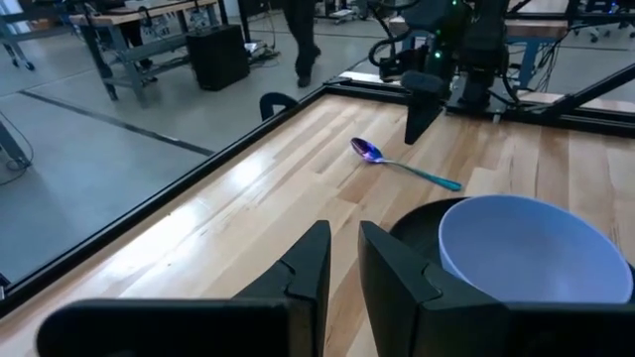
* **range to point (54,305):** 0.38 m
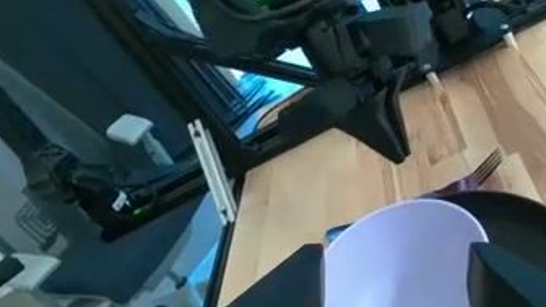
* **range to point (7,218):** 1.71 m
